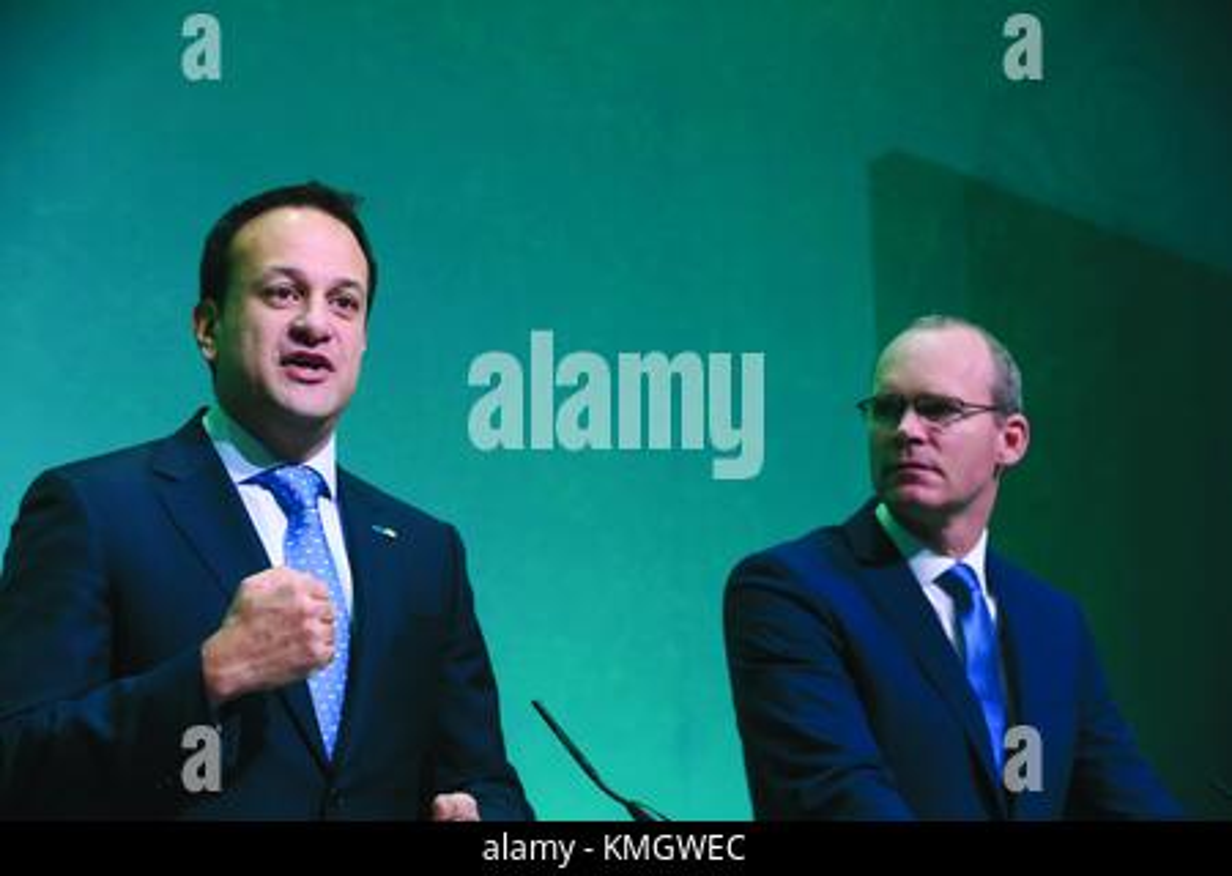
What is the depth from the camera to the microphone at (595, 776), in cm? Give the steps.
Edges: (531, 702), (661, 821)
Actual span parallel to the image plane ≈ 32.5 cm
Apparent span = √((661 - 531)² + (821 - 702)²) = 176 px
Focal length ≈ 1700 px
Distance from the camera = focal length · actual span / apparent span = 1700 · 32.5 / 176 = 313.9 cm
